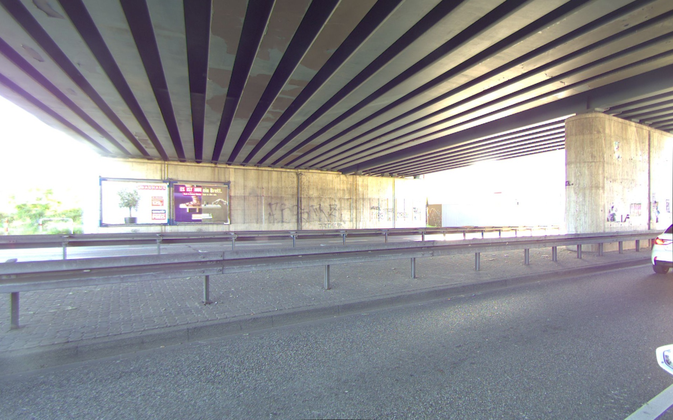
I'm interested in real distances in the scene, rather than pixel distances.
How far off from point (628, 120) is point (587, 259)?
7.43m

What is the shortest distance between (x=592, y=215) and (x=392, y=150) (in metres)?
15.1

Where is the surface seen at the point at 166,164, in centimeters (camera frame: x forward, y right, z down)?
(2277, -1138, -303)

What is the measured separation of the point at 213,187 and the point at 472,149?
17.6 m

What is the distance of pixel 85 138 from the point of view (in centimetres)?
1775

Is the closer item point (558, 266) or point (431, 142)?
point (558, 266)

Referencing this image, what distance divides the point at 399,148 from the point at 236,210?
12522 mm

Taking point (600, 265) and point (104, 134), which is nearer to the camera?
point (600, 265)

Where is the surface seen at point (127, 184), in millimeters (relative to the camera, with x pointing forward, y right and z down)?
(21632, -13287, -1677)

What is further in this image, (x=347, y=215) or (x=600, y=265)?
(x=347, y=215)

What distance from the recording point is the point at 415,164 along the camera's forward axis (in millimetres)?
29710

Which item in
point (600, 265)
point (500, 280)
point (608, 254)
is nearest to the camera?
point (500, 280)

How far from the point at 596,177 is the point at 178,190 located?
22.6 m

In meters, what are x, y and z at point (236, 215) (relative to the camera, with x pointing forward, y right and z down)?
(25.14, -7.48, 0.17)

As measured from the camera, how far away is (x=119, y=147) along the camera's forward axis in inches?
869

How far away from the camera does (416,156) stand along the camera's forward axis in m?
24.3

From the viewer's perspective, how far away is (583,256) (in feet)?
32.9

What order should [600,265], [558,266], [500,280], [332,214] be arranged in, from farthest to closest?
1. [332,214]
2. [600,265]
3. [558,266]
4. [500,280]

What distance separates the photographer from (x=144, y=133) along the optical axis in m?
16.7

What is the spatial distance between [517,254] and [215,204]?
65.2ft

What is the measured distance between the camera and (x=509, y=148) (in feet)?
71.6

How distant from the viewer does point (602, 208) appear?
12223 mm

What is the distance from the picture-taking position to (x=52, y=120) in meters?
14.2
